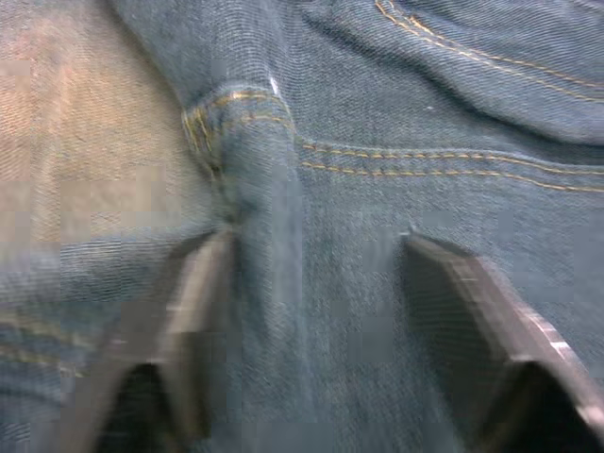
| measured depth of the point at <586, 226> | 113 mm. |
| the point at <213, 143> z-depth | 102 mm. |
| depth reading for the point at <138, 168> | 108 mm. |
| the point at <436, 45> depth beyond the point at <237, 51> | 21 mm. |
